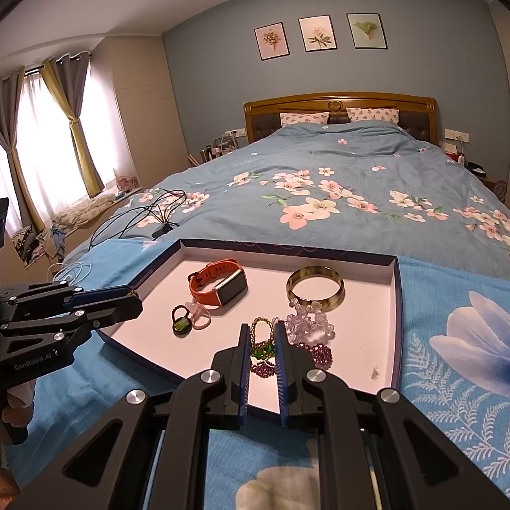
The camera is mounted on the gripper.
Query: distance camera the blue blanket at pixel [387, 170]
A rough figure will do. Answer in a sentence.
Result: Looking through the camera, the blue blanket is about 0.88 meters away.
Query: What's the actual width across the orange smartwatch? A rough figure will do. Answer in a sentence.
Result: Side to side, the width of the orange smartwatch is about 0.06 meters.
